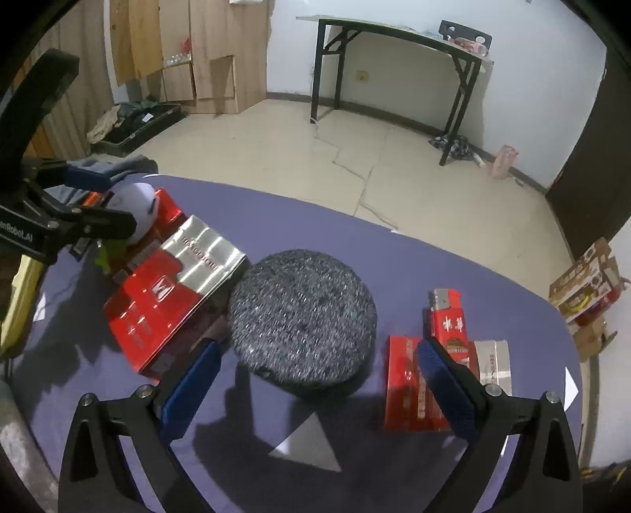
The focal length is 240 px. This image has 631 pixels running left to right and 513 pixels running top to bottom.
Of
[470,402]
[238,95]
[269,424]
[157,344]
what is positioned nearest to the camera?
[470,402]

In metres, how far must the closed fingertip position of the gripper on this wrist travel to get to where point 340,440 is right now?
0.079

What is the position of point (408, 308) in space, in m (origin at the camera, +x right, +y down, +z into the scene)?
(0.074, 0.034, 0.183)

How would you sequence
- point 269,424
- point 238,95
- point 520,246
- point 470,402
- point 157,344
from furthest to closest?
point 238,95 > point 520,246 > point 269,424 > point 157,344 > point 470,402

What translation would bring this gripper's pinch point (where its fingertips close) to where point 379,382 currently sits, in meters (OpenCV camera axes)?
(0.043, 0.044, 0.022)

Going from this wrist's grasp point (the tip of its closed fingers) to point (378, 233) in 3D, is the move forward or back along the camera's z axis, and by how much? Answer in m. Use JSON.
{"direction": "forward", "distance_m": 0.096}

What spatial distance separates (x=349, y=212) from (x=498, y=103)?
157.3cm

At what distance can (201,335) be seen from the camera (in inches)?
5.33

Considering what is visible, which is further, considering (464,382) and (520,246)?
(520,246)

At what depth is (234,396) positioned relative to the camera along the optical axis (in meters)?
0.146

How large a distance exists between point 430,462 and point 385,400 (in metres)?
0.064

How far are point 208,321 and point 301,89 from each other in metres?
2.167

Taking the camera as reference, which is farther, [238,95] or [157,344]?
[238,95]

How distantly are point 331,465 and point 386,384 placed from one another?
0.220ft

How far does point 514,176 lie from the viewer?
1.482 metres

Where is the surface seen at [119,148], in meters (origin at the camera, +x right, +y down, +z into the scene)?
(-1.389, -0.828, 1.206)

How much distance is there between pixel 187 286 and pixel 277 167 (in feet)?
4.002

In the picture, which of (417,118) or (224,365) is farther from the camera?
(417,118)

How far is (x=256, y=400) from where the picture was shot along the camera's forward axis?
0.146 meters

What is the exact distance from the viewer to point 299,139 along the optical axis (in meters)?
1.396

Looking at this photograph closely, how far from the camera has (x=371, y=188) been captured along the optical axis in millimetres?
1180

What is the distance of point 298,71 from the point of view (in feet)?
5.149

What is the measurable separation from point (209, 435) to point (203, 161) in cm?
144.0

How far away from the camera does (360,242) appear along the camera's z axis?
220 mm

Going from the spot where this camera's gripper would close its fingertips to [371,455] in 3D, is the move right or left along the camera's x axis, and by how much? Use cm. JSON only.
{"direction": "right", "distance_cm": 3.6}

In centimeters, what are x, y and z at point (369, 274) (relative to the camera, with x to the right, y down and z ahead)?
(4.5, 0.8, 20.1)

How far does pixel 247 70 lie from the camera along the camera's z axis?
4.593 ft
